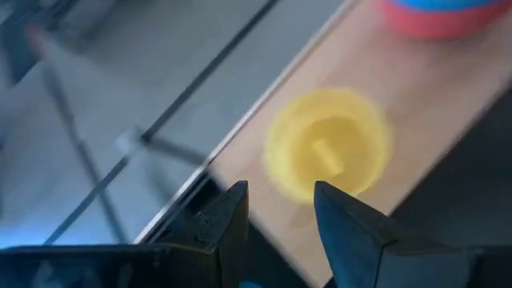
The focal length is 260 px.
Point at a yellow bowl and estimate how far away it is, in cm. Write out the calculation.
Position in the image: (328, 151)
Endpoints: (264, 155), (390, 133)
Apparent span = √((390 - 264)² + (155 - 133)²) = 128 px
Actual span ≈ 14.6 cm
Distance from the camera = focal length × actual span / apparent span = 260 × 14.6 / 128 = 29.7 cm
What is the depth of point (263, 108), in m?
0.352
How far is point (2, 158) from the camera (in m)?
2.146
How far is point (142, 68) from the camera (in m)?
1.829
